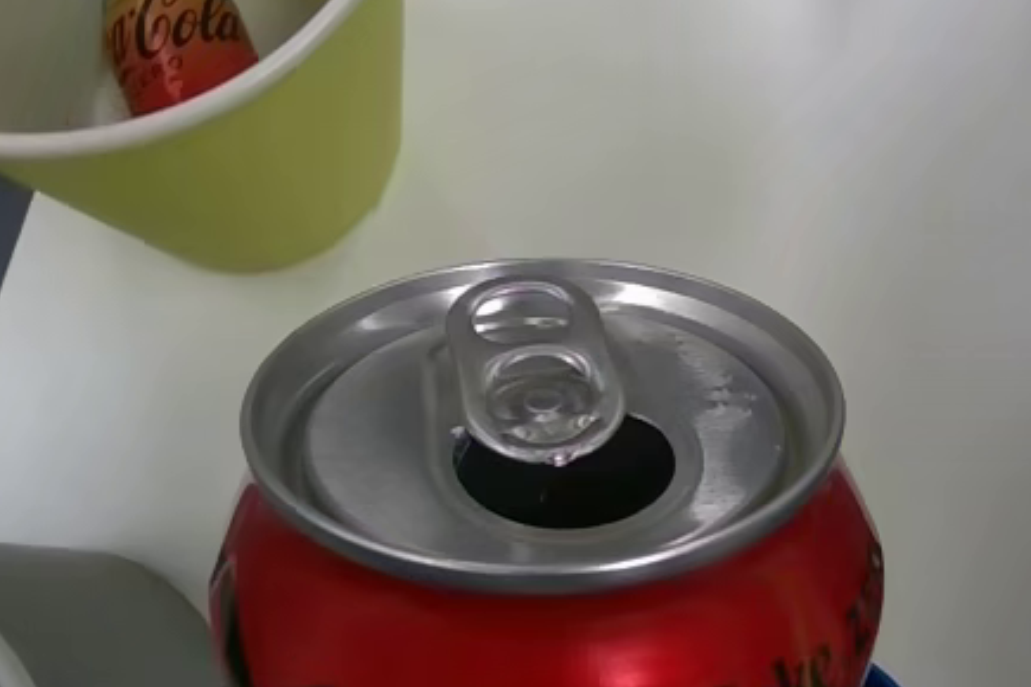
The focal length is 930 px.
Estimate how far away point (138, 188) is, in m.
0.28
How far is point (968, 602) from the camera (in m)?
0.48
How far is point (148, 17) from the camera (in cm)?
41.1
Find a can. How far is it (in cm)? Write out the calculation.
Location: (164, 34)
Edge pixels: (110, 60), (235, 3)
Size in the image = sqrt((235 - 110)^2 + (60 - 3)^2) = 137 px
Real size: about 6.2 cm
Depth = focal length * real size / size in the image = 930 * 6.2 / 137 = 42.1 cm
